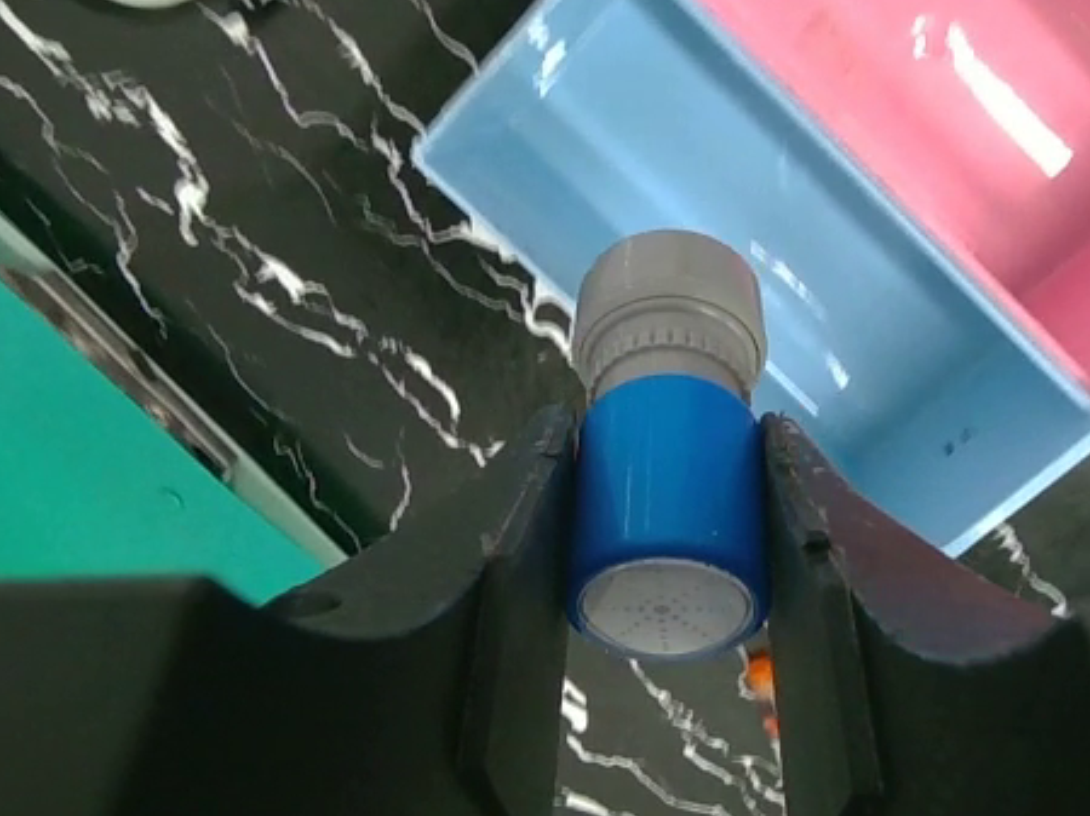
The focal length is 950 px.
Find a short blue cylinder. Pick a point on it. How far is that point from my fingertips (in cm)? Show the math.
Where the fingertips would meet: at (674, 424), depth ≈ 14.9 cm
Short blue cylinder: at (669, 473), depth ≈ 12.1 cm
Forward = object depth − fingertip depth = 12.1 − 14.9 = -2.8 cm
Right of the fingertips ≈ 0.0 cm
Down from the fingertips ≈ 0.3 cm
Straight-line distance = √(forward² + right² + down²) = √((-2.8)² + 0.0² + 0.3²) = 2.8 cm
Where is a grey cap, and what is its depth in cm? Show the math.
Position in the image: (669, 303)
Edges: (577, 314), (761, 314)
Size in the image = 761 − 577 = 184 px
True size ≈ 3.1 cm
Distance from the camera = focal length × true size ÷ size in the image = 950 × 3.1 ÷ 184 = 16.0 cm
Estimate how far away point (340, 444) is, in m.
0.324
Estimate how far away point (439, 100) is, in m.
0.293
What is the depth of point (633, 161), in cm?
29.1
